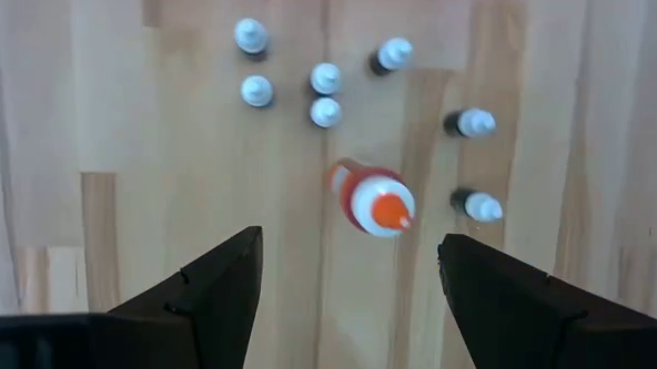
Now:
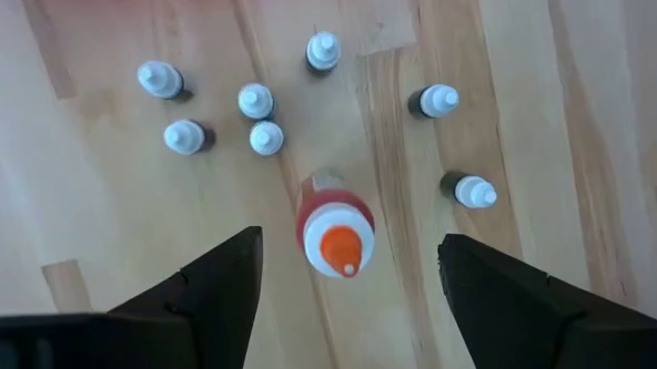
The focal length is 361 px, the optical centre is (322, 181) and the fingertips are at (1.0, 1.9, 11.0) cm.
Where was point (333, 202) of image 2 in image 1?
[387, 175]
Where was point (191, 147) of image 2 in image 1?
[261, 101]
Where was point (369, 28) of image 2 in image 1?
[429, 47]
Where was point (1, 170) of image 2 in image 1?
[71, 74]
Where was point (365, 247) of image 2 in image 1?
[407, 217]
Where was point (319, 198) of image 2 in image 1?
[369, 171]
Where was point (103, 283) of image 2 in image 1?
[133, 203]
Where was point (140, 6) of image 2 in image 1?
out of view
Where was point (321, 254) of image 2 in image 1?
[370, 213]
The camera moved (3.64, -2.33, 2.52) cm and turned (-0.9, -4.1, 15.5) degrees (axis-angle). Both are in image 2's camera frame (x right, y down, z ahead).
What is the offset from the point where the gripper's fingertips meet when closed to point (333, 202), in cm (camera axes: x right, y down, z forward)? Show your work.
Match in image 1: (387, 175)
Lens distortion: small
With the camera's turn undone = (387, 175) rotated by (0.9, 4.1, -15.5) degrees = (409, 148)
Shift in x = 409 − 333 = 76 px
Pixels from centre = 409 − 322 = 87 px
Depth = (focal length × move right − pixels from centre × move ahead) / shift = (361 × 3.64 − 87 × 2.52) / 76 = (1314.04 − 219.24) / 76 = 1094.8 / 76 = 14.4 cm
Right of the camera = (x − centre x) × depth / focal length = (333 − 322) × 14.4 / 361 = 0.4 cm
Down from the camera = (y − centre y) × depth / focal length = (202 − 181) × 14.4 / 361 = 0.8 cm
From the fingertips = (right, down, depth) − fingertips = (0.4, 0.8, 14.4) − (1.0, 1.9, 11.0) = (-0.6, -1.1, 3.4) cm
Is that point where the fingertips would close? no
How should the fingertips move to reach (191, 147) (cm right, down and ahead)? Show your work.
Match in image 1: (261, 101)
Lens distortion: small
With the camera's turn undone = (261, 101) rotated by (0.9, 4.1, -15.5) degrees = (267, 112)
Shift in x = 267 − 191 = 76 px
Pixels from centre = 267 − 322 = -55 px
Depth = (focal length × move right − pixels from centre × move ahead) / shift = (361 × 3.64 − (-55) × 2.52) / 76 = (1314.04 − (-138.6)) / 76 = 1452.64 / 76 = 19.1 cm
Right of the camera = (x − centre x) × depth / focal length = (191 − 322) × 19.1 / 361 = -6.9 cm
Down from the camera = (y − centre y) × depth / focal length = (147 − 181) × 19.1 / 361 = -1.8 cm
From the fingertips = (right, down, depth) − fingertips = (-6.9, -1.8, 19.1) − (1.0, 1.9, 11.0) = (-7.9, -3.7, 8.1) cm
Is that point where the fingertips would close? no
